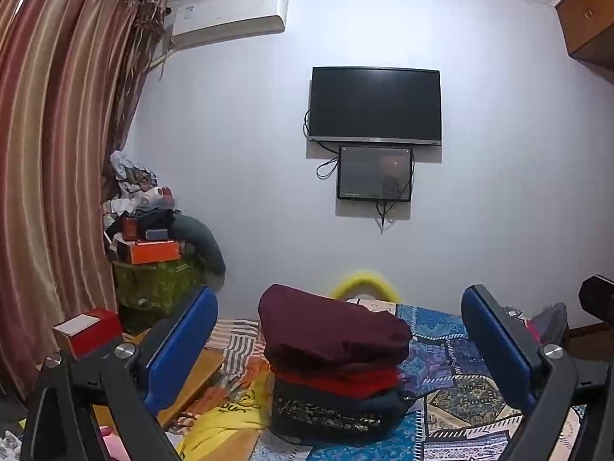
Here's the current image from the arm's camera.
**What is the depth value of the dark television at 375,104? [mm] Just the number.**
1524

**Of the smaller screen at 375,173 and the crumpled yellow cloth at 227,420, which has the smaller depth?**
crumpled yellow cloth

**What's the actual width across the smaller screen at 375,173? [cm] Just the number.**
39.4

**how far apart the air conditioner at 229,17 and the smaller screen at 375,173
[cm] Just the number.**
130.8

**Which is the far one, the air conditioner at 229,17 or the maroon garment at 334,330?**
air conditioner

